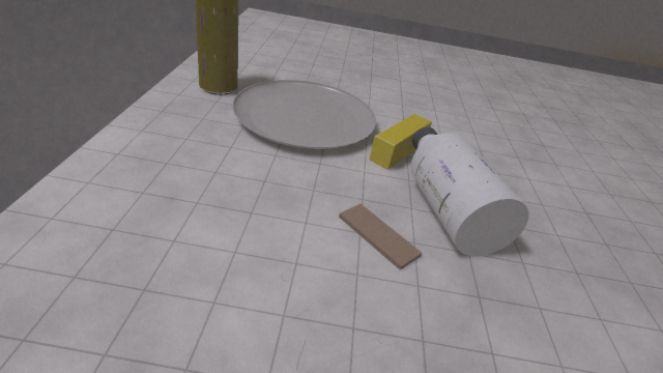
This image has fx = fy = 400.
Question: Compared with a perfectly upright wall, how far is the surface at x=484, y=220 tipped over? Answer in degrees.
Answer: 0 degrees

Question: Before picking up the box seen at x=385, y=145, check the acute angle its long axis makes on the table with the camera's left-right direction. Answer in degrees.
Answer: 51 degrees

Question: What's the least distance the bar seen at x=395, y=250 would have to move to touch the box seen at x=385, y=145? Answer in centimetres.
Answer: 8.3 centimeters

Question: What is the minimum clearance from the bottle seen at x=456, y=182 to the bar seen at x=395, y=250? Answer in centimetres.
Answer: 3.0 centimeters

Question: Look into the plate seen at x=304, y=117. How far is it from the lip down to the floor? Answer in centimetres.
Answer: 1.1 centimeters

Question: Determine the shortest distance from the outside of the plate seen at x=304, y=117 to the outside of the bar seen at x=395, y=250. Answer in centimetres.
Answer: 9.1 centimeters

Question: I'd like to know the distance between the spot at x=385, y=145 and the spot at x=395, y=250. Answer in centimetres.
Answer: 14.4 centimeters

